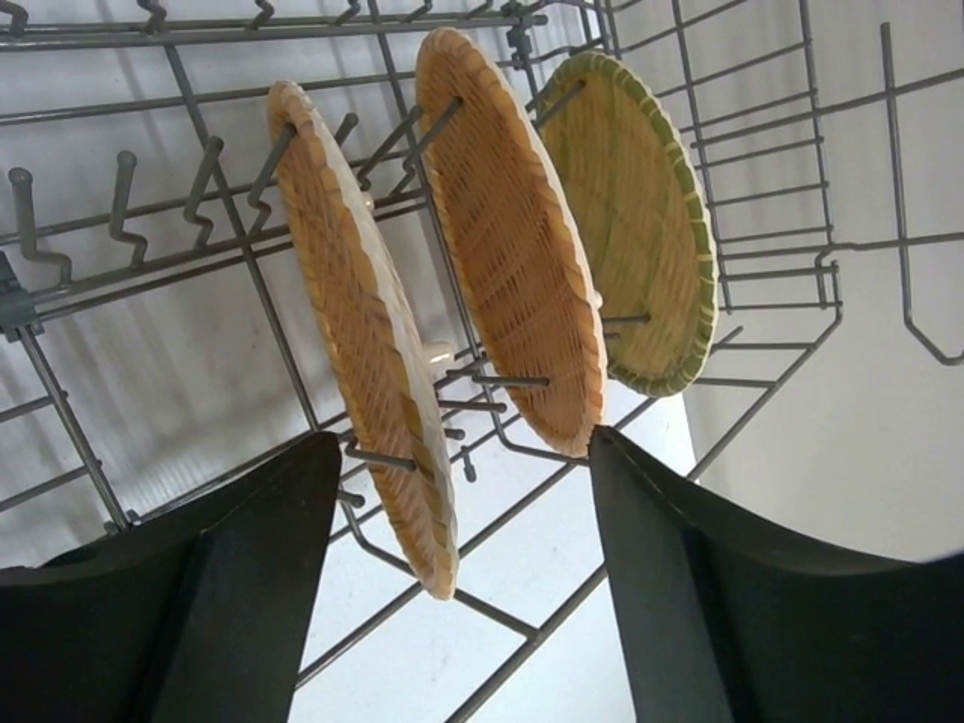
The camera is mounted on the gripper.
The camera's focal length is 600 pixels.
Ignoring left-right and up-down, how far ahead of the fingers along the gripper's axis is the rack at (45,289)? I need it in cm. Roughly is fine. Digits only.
8
